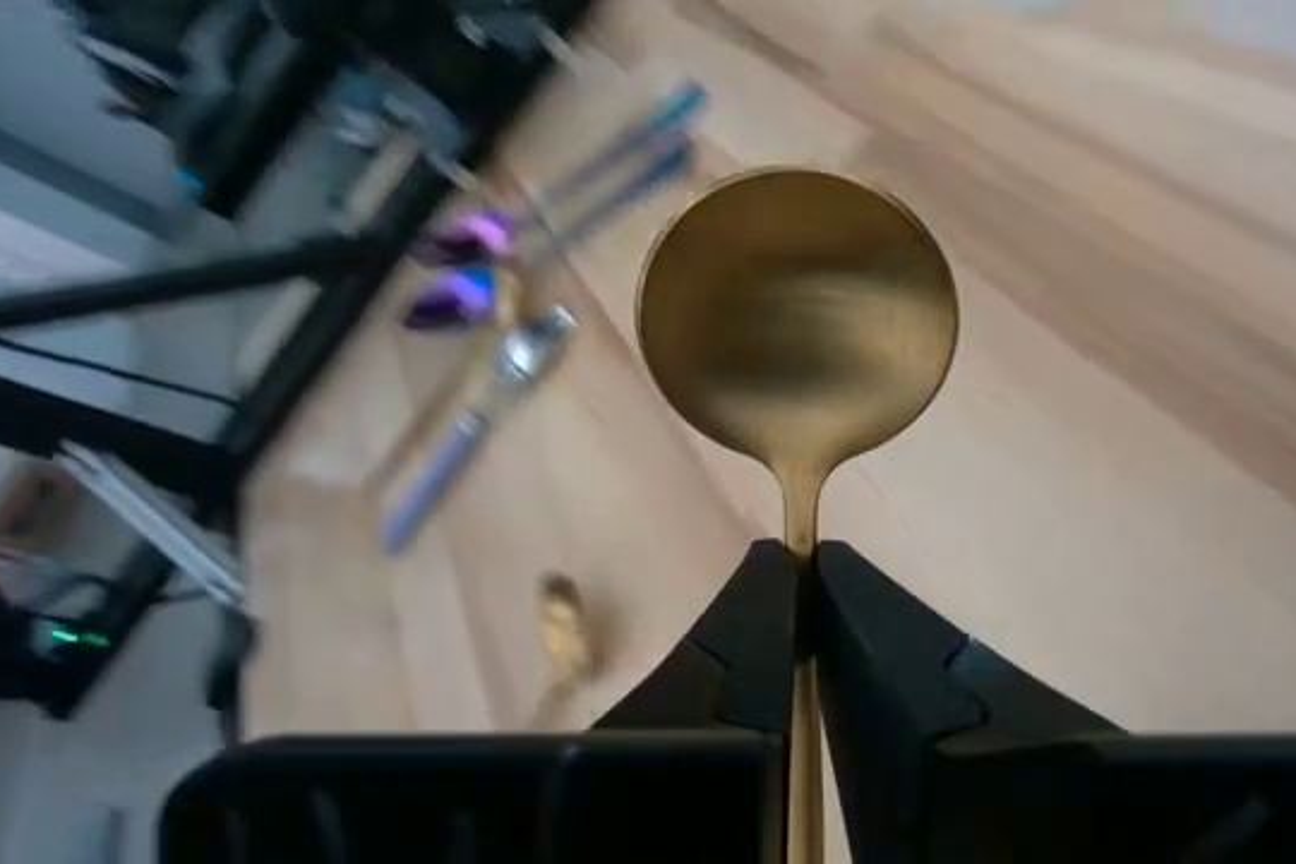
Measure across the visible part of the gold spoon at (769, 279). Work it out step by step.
Real size ≈ 4.1 cm
Edge pixels: (703, 194), (892, 437)
Apparent size = √((892 − 703)² + (437 − 194)²) = 308 px
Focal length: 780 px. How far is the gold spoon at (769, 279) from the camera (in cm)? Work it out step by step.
Depth = focal length × real size ÷ apparent size = 780 × 4.1 ÷ 308 = 10.4 cm
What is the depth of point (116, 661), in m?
0.642
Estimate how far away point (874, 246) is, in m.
0.103
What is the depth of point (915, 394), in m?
0.102
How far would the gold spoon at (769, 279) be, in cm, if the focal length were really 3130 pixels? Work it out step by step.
Depth = focal length × real size ÷ apparent size = 3130 × 4.1 ÷ 308 = 41.7 cm
